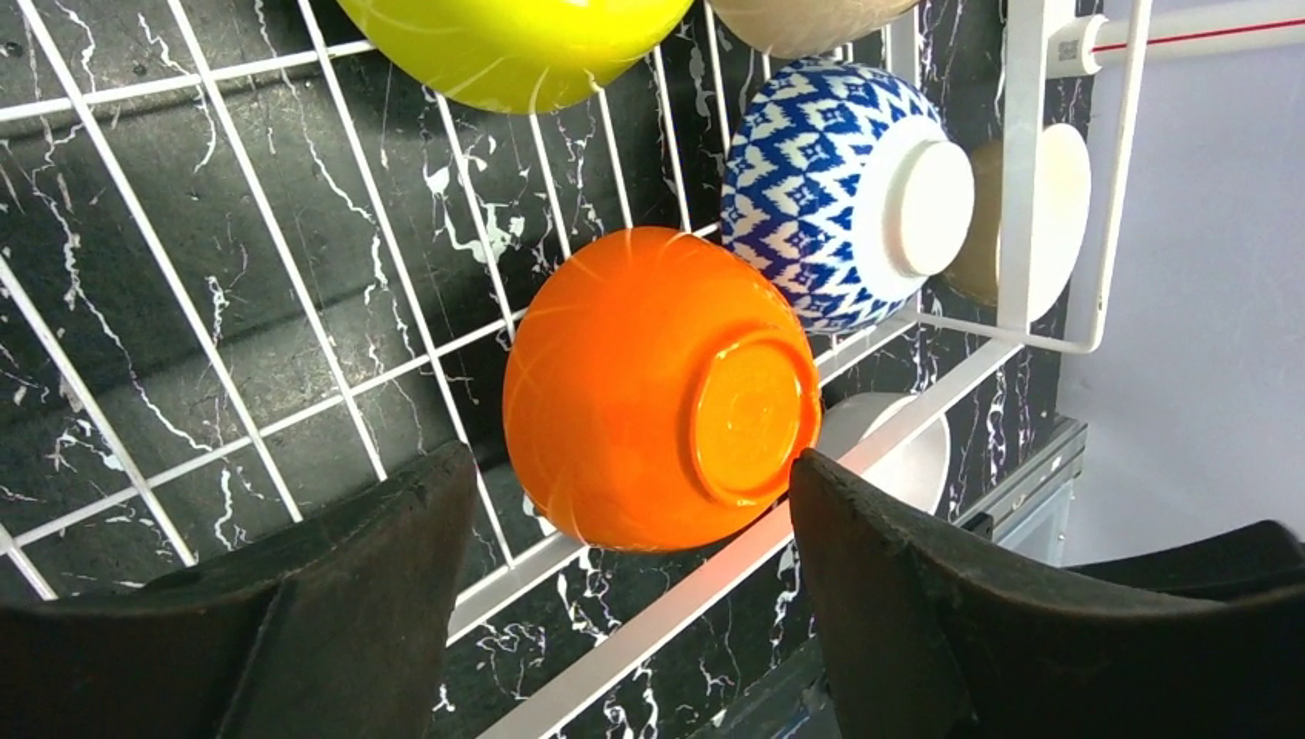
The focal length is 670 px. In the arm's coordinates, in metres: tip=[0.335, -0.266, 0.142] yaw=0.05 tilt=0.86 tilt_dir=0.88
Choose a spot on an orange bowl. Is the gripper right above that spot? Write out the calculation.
Orange bowl: pixel (664, 393)
Where the gripper would land: (498, 388)
Error right in the picture ≈ 0.031 m
Error up in the picture ≈ 0.002 m
Picture right, in the arm's axes = (cos(yaw), sin(yaw)) = (cos(0.05), sin(0.05)) = (0.999, 0.050)
Picture up, in the arm's axes = (-sin(yaw), cos(yaw)) = (-0.050, 0.999)
Move = error right * picture right + error up * picture up = 0.031 * (0.999, 0.050) + 0.002 * (-0.050, 0.999) = (0.031, 0.004) m
New position = tip + move = (0.335, -0.266) + (0.031, 0.004) = (0.366, -0.262) m
Length of the move = sqrt(0.031^2 + 0.004^2) = 0.031 m
Lined up (within 0.02 m)? 0.031 >= 0.02, so no
